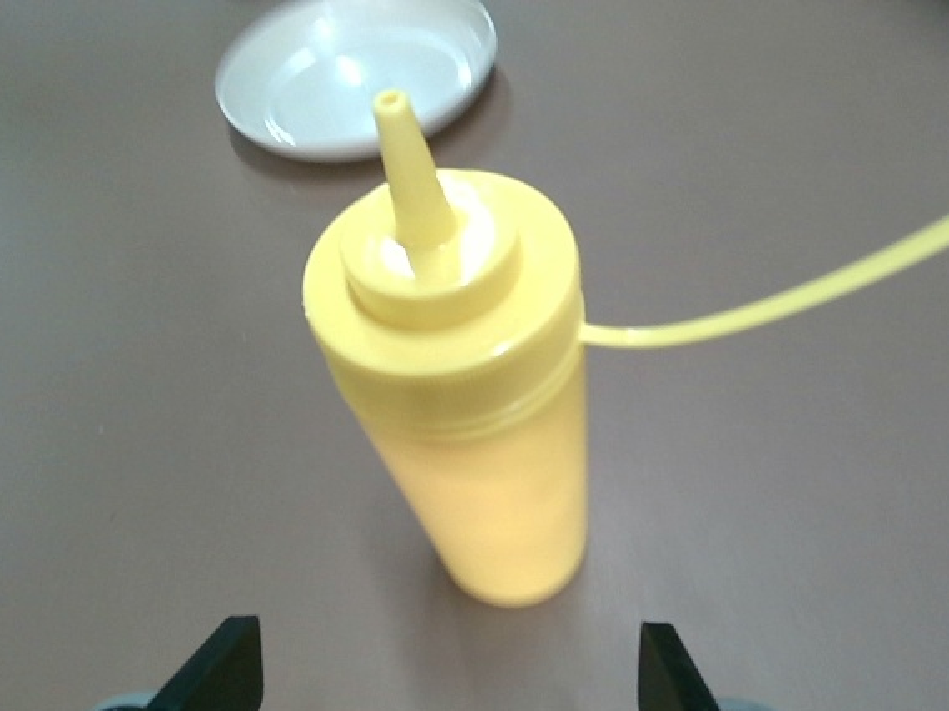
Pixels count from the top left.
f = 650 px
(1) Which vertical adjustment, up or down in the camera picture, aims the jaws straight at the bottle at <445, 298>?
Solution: Up
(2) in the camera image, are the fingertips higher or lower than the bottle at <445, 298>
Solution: Lower
